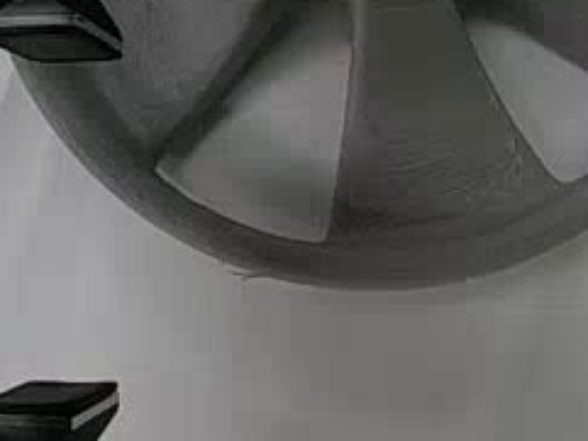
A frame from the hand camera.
Please tell me the depth of the wheel near (x=428, y=154) as seen from the camera. I need it in centimetres. Answer: 20.8 centimeters
Please tell me the depth of the spot at pixel (x=10, y=347) as seen from the camera. I need it in centimetres. Answer: 25.1 centimeters
Please tell me the depth of the spot at pixel (x=281, y=15) as seen from the camera. I need it in centimetres. Answer: 23.2 centimeters
Please tell me the depth of the spot at pixel (x=491, y=181) as seen from the camera. I need it in centimetres. Answer: 20.3 centimeters
